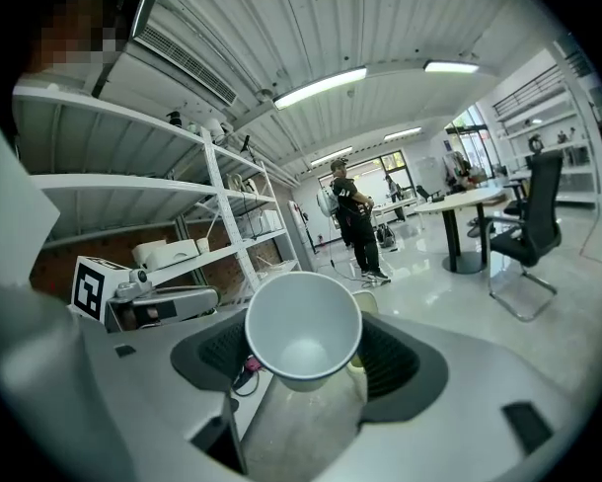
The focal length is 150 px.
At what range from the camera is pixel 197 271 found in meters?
1.186

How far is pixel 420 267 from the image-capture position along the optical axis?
5.198 feet

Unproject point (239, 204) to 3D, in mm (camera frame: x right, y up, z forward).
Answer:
(-671, 393, 1537)

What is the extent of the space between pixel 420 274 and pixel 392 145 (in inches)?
198.94

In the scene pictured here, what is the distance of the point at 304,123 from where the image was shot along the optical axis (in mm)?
2540

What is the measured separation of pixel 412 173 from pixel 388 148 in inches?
47.33

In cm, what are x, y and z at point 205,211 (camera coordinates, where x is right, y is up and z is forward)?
(-92.1, 28.3, 129.3)

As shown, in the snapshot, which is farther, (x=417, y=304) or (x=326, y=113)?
(x=326, y=113)

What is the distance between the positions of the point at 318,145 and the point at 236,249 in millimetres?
3596

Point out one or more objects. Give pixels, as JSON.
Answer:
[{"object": "cup", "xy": [303, 331]}]

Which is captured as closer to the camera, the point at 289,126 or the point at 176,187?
the point at 176,187

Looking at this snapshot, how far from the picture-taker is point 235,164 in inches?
55.81

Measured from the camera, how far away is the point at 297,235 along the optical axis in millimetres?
2751

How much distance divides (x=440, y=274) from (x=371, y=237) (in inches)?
36.26

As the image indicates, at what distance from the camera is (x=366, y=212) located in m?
1.715

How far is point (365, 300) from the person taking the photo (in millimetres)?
635

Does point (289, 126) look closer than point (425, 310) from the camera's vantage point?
No

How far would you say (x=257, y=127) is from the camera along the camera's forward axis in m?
2.197
